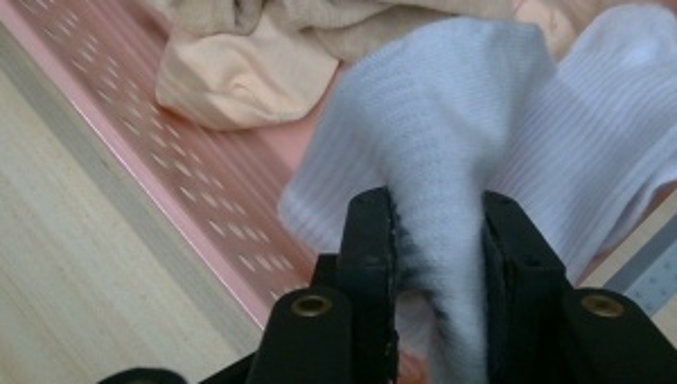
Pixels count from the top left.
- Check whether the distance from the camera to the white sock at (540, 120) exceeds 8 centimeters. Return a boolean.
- true
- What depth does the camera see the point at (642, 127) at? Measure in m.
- about 0.149 meters
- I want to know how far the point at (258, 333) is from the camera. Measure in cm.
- about 22.1 centimeters
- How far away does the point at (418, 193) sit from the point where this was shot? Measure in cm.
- about 9.5 centimeters
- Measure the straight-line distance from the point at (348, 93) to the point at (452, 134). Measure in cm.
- about 3.0 centimeters
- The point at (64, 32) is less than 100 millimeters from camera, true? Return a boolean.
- false
